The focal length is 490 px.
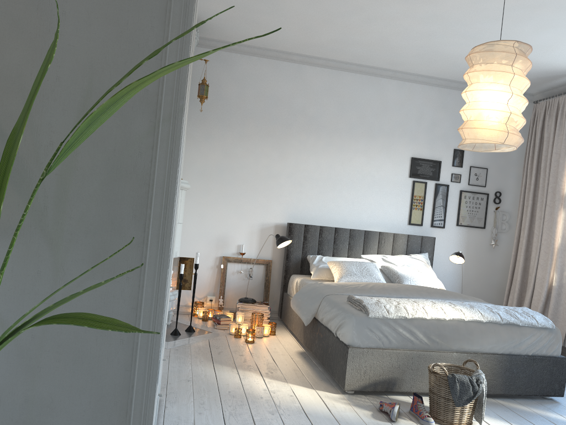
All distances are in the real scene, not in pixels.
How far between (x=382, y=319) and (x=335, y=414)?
2.26 feet

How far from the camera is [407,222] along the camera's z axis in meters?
5.56

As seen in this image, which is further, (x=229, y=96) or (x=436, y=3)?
(x=229, y=96)

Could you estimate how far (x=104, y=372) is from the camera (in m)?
1.36

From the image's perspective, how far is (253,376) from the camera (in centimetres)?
334

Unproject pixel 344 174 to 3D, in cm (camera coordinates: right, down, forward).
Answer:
(68, -52, 539)

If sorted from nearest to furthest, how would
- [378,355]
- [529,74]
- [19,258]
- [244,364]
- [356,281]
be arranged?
1. [19,258]
2. [378,355]
3. [244,364]
4. [356,281]
5. [529,74]

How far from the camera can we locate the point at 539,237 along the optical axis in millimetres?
5150

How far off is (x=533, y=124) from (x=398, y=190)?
1.67 meters

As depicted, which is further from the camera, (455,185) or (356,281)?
(455,185)

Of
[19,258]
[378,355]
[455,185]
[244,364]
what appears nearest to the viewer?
[19,258]

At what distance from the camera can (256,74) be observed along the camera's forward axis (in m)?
5.16

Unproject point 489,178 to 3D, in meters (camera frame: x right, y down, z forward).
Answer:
(2.43, -0.50, 5.75)

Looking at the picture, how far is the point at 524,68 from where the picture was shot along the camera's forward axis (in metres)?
2.53

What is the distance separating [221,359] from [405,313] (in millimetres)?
1399

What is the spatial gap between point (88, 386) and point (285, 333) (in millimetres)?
3422

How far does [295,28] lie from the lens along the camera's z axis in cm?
446

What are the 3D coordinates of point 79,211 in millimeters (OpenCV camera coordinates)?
(-556, -28, 1337)

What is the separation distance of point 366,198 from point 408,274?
1.09 meters

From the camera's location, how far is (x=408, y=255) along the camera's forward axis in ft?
17.2

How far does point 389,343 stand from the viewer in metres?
3.20

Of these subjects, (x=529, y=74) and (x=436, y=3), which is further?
(x=529, y=74)

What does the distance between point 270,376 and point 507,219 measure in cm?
380
